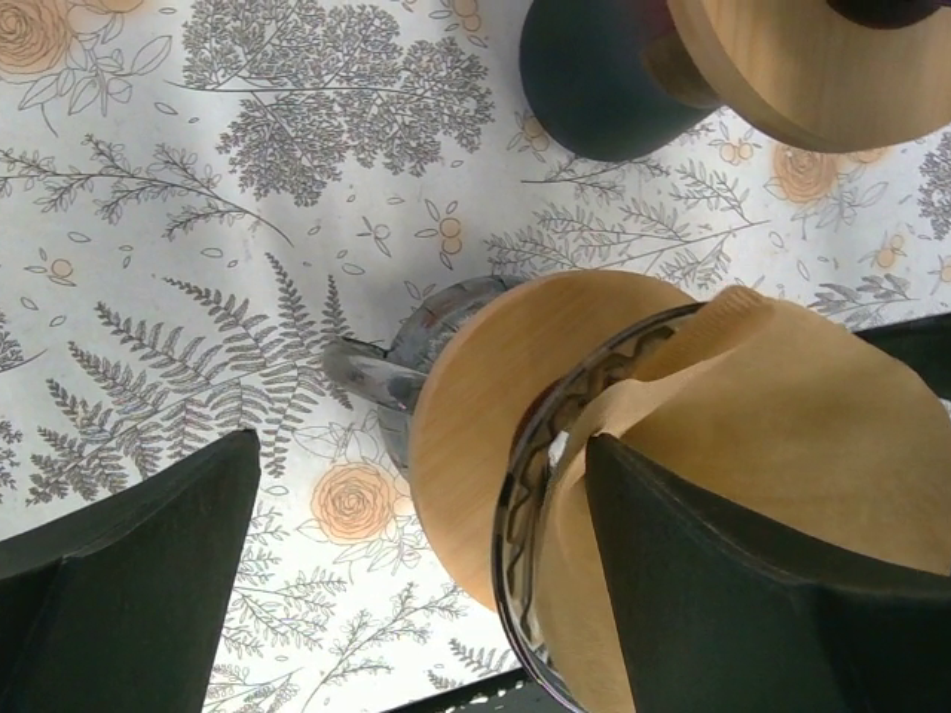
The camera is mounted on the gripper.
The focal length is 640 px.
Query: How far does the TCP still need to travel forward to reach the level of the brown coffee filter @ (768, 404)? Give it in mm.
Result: 13 millimeters ahead.
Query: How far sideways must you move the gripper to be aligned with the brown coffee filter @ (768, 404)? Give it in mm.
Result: 86 millimeters right, more or less.
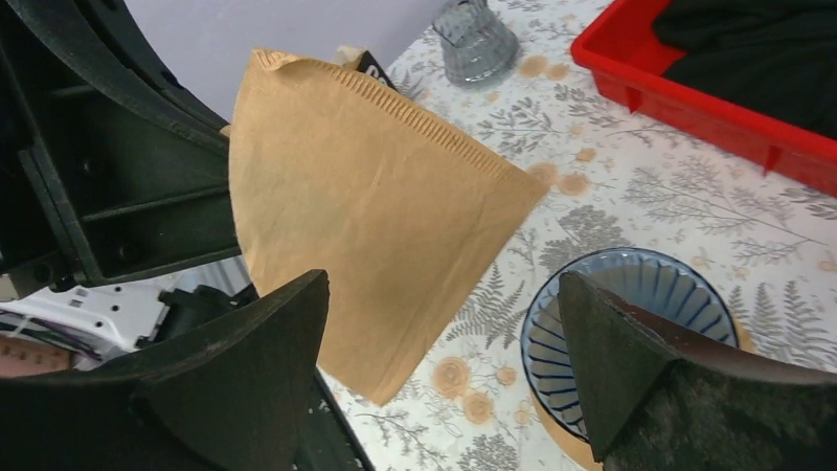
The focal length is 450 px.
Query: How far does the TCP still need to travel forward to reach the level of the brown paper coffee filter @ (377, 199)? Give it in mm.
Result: 27 millimeters ahead.
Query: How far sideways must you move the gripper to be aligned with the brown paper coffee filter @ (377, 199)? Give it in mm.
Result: 23 millimeters left, more or less.
